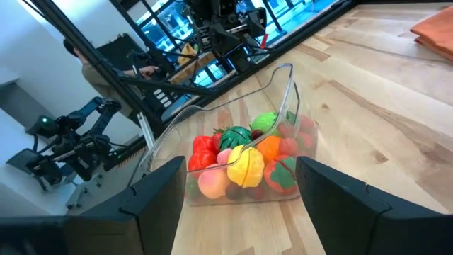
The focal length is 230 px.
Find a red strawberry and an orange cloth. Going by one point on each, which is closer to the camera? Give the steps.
Red strawberry: at (203, 144), depth: about 42.7 cm
Orange cloth: at (433, 29), depth: about 33.4 cm
Comparison: 33.4 < 42.7
Closer to the camera: orange cloth
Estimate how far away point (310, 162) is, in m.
0.098
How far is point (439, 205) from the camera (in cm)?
19.0
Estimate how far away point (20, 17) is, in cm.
275.6
